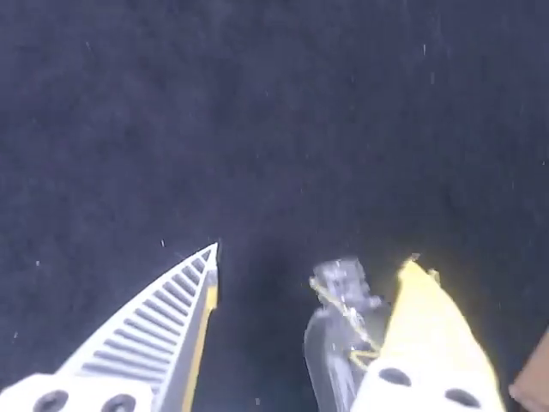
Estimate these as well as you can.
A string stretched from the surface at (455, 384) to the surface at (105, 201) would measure 14.1 centimetres.
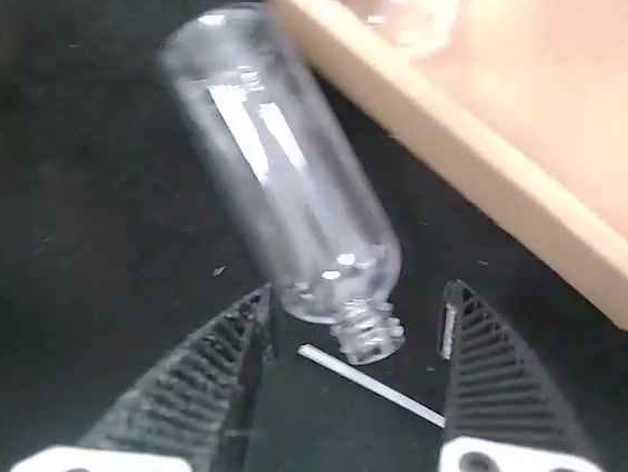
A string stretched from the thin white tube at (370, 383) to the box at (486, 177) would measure 8.6 centimetres.
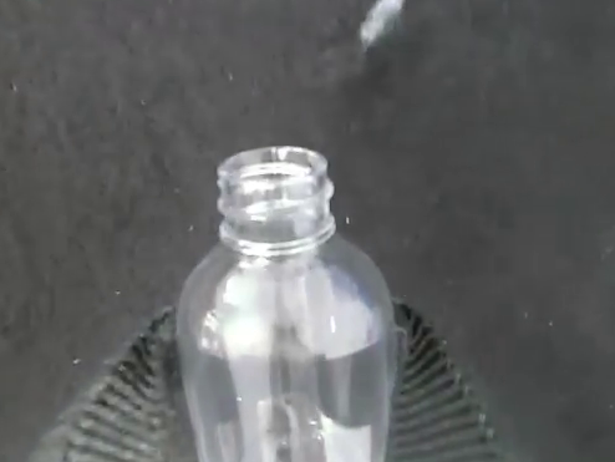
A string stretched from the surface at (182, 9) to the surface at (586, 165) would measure 11.8 centimetres.
